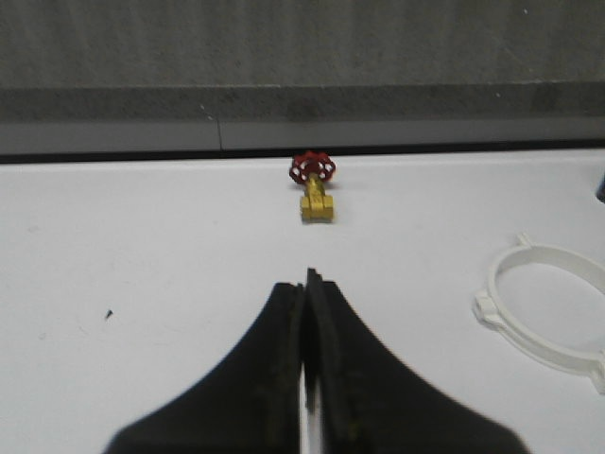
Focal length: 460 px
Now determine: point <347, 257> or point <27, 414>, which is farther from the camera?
point <347, 257>
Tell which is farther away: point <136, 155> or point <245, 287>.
point <136, 155>
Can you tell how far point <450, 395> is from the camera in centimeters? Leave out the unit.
33.7
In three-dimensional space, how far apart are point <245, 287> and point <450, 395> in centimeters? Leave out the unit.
18.8
